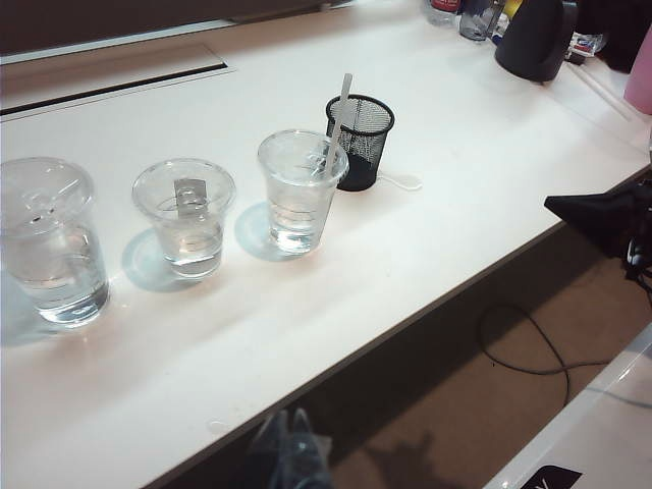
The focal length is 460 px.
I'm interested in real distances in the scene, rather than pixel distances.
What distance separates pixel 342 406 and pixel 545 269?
0.877 meters

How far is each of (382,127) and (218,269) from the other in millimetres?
286

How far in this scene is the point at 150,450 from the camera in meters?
0.392

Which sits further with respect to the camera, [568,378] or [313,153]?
[568,378]

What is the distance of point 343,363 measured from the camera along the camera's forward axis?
477 mm

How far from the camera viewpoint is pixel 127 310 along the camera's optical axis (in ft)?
1.568

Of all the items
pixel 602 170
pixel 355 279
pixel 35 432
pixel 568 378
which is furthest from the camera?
pixel 568 378

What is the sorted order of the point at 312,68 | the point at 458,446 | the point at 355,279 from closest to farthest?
the point at 355,279 < the point at 312,68 < the point at 458,446

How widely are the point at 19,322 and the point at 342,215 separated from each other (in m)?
0.376

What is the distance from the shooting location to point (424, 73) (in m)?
0.922

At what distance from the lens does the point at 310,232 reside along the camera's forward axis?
0.541 m

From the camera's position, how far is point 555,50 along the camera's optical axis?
0.900m

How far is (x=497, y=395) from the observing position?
123.6 centimetres

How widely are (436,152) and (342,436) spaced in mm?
717

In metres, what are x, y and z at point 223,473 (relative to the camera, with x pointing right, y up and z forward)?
(-0.233, -0.478, 0.975)

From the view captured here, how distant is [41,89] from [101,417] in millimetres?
553

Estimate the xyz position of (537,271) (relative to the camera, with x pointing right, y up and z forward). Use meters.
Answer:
(0.683, -0.087, 1.564)

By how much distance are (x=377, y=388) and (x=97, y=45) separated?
0.970 meters

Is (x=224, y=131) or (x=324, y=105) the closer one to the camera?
(x=224, y=131)

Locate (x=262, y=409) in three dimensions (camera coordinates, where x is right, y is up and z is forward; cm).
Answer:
(-6.7, -15.1, 42.8)

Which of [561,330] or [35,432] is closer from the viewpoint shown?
[35,432]

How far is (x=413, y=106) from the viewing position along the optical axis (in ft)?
2.720

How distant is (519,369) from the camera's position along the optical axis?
51.19 inches
